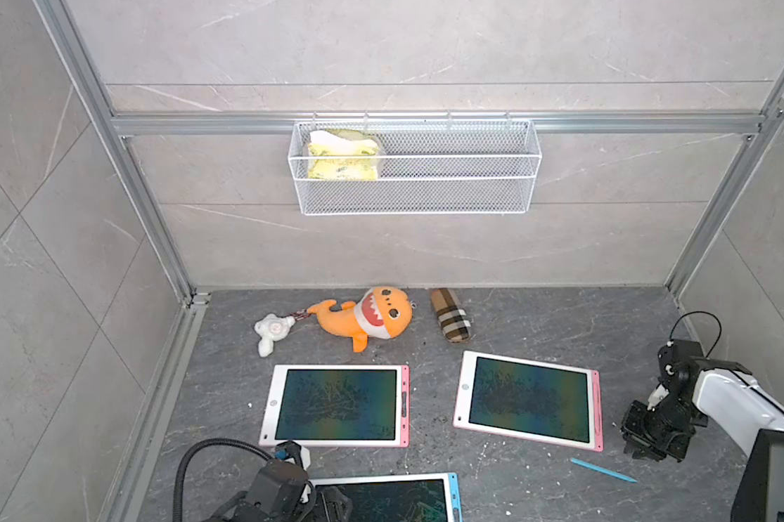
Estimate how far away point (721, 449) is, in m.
0.96
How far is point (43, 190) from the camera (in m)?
0.79
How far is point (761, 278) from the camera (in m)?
1.00
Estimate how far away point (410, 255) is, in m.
1.19
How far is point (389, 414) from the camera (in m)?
1.01
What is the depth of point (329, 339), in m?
1.13
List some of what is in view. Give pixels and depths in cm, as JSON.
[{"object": "white wire mesh basket", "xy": [367, 165], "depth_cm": 88.1}, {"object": "white small plush toy", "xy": [271, 328], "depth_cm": 109.9}, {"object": "yellow white cloth in basket", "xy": [339, 155], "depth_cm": 88.6}, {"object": "orange shark plush toy", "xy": [384, 312], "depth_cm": 107.3}]
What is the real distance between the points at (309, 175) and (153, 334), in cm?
58.0
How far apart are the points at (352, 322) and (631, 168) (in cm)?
64.3
